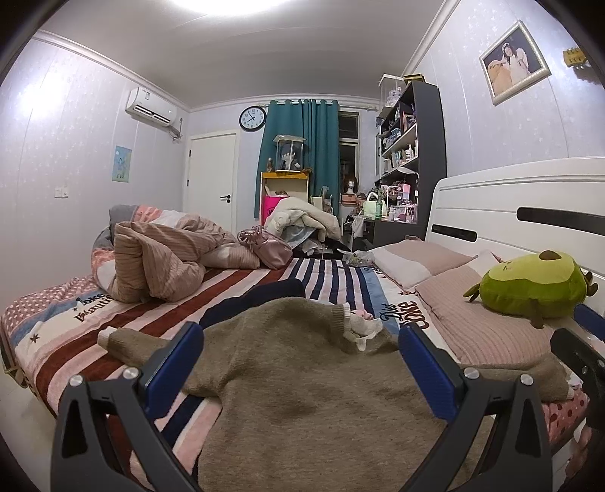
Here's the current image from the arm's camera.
In camera coordinates, the surface at (148,141) has a depth of 2.31 metres.
The estimated depth of the surface at (263,114) from the camera is 3.01 metres.
In the real scene, the surface at (405,145) and the surface at (421,167) are separated by 0.61 metres, point to point.
The 3D distance between the surface at (452,287) and the surface at (148,141) comes to 3.43 metres.
The camera depth at the surface at (474,372) is 0.06 metres.
Looking through the camera, the surface at (452,287) is about 0.70 metres away.
